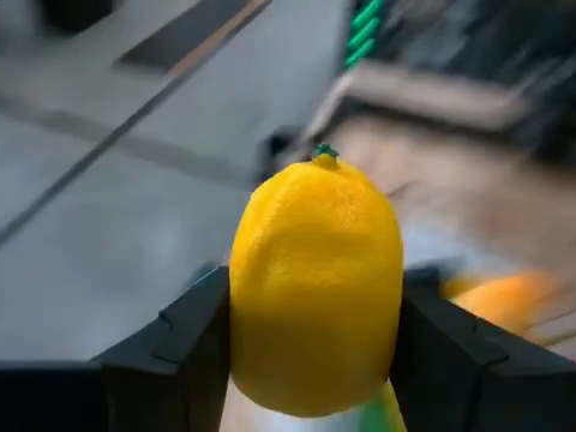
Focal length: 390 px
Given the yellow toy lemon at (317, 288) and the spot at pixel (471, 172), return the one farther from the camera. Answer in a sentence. In this photo, of the yellow toy lemon at (317, 288) and the spot at pixel (471, 172), the more distant one is the spot at pixel (471, 172).
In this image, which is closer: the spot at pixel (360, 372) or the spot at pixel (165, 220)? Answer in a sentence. Between the spot at pixel (165, 220) and the spot at pixel (360, 372), the nearer to the camera turns out to be the spot at pixel (360, 372).
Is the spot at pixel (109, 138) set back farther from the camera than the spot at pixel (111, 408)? yes
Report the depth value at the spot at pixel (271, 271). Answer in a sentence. The range from the camera to the spot at pixel (271, 271) is 3.2 inches.
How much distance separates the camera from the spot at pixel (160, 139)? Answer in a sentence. Measured from the camera, the spot at pixel (160, 139) is 80.4 inches away.
